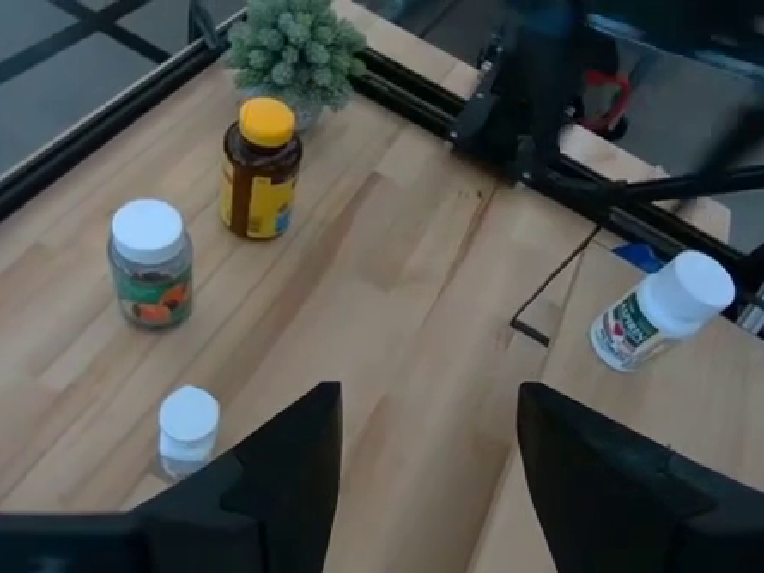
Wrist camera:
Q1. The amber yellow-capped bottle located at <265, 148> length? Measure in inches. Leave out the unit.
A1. 5.5

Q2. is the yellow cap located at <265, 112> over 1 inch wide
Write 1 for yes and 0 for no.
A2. 1

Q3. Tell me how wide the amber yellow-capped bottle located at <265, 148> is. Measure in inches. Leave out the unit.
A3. 2.6

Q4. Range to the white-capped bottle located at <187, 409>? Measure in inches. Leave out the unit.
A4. 15.2

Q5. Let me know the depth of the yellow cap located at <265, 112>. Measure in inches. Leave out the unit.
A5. 19.0

